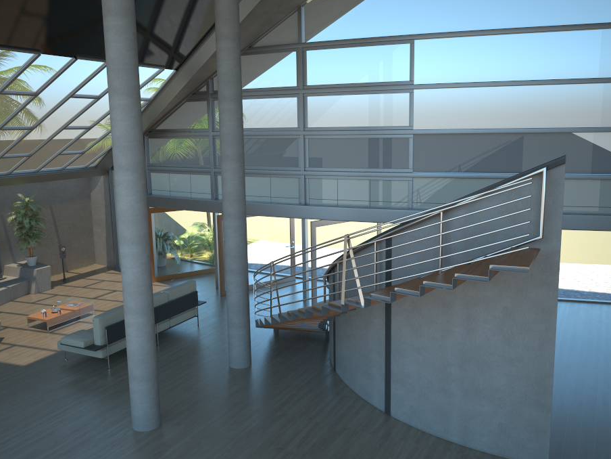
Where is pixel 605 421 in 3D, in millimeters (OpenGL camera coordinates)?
(4058, -2593, -8025)

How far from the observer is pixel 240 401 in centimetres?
888

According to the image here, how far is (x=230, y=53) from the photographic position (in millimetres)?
9247

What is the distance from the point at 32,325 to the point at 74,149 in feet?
14.4

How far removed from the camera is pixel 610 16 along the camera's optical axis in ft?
35.5

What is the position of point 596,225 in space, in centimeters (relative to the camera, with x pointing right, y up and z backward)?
(547, 7, -1117)

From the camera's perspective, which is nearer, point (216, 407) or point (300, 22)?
point (216, 407)

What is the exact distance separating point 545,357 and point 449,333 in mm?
1154

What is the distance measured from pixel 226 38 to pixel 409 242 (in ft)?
16.2

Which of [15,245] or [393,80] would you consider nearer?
[393,80]

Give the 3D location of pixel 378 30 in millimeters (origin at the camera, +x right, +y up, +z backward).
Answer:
(1498, 4063, -12225)

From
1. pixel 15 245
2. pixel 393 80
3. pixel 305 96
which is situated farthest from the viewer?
pixel 15 245

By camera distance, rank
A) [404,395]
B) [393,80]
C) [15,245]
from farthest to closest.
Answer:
[15,245], [393,80], [404,395]

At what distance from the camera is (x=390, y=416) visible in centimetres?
830

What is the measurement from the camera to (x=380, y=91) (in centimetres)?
1238

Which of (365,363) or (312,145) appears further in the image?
(312,145)

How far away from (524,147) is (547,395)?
608cm

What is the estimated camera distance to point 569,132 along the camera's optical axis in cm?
1126

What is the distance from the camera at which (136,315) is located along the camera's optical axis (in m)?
7.79

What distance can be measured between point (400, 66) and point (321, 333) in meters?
5.59

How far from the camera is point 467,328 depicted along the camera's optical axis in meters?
7.23

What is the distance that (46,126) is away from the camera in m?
12.6

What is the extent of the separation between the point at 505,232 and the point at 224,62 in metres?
5.03
